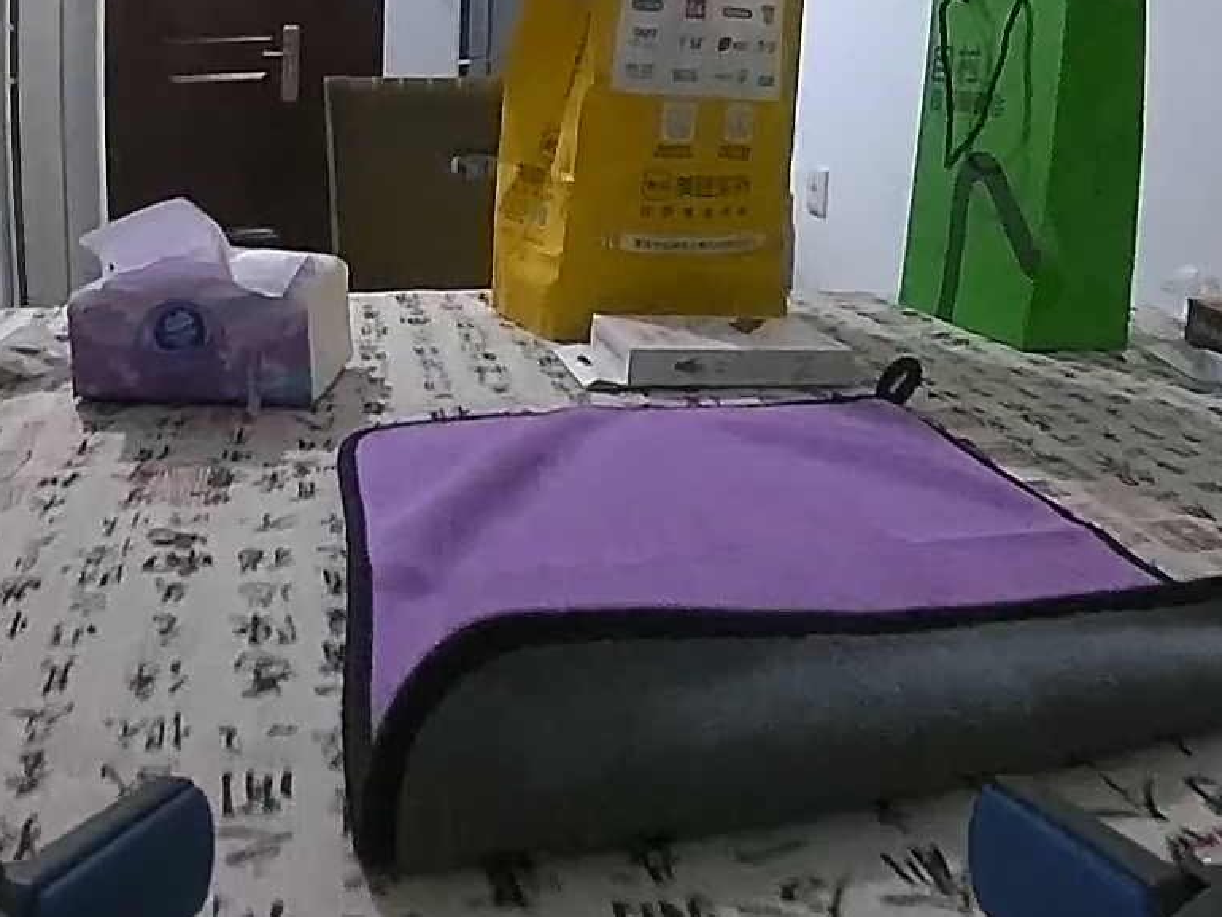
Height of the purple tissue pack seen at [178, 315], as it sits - 3.2 inches
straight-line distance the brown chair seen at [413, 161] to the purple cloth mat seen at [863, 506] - 41.3 inches
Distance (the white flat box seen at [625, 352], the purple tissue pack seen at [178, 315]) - 9.2 inches
